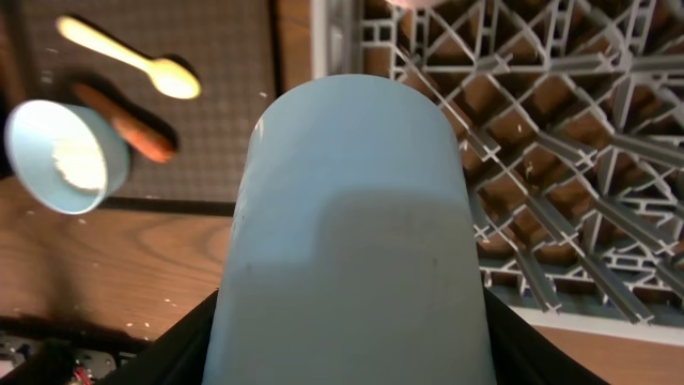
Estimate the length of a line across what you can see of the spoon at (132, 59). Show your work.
Actual size: about 16.6 cm
Edge pixels: (57, 21), (199, 93)
Size in pixels = sqrt((199 - 57)^2 + (93 - 21)^2) = 159 px
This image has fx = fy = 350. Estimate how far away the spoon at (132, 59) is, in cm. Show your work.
Depth = focal length * actual size / size in pixels = 350 * 16.6 / 159 = 36.5 cm
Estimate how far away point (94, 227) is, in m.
0.44
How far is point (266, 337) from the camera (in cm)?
6.5
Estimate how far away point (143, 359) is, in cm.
6.8
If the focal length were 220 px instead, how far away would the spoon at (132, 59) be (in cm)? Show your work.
Depth = focal length * actual size / size in pixels = 220 * 16.6 / 159 = 23.0 cm
